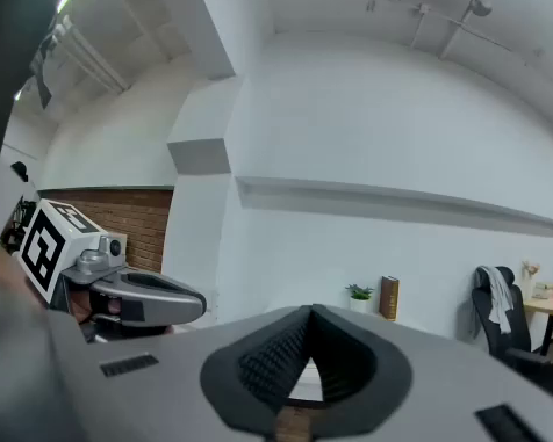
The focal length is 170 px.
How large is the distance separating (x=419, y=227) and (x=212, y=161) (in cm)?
136.2

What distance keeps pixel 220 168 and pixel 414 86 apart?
1.586 m

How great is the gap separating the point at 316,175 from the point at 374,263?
2.076ft

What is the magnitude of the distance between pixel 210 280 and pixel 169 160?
98.7cm

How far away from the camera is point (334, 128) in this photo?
38.14 inches

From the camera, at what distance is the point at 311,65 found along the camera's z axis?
111.6 centimetres

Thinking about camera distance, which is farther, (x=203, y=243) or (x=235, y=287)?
(x=235, y=287)

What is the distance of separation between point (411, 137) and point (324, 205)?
0.739 m

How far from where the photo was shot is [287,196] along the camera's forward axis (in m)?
1.133

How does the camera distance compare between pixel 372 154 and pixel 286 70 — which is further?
pixel 286 70

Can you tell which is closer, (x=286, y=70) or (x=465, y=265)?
(x=465, y=265)

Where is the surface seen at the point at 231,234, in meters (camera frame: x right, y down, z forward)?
(-0.275, 0.085, 1.084)

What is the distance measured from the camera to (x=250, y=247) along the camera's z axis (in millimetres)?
1129

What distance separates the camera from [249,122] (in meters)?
1.114

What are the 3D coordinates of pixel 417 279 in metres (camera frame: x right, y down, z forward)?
(0.856, 0.372, 0.837)

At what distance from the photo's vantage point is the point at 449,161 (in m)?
0.756

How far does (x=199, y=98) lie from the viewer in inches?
40.74

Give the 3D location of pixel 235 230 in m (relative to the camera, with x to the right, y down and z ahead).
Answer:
(-0.263, 0.059, 1.126)

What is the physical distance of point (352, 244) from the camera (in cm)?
98.1

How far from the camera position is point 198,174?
109.9 centimetres

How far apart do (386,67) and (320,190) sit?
1.244 m
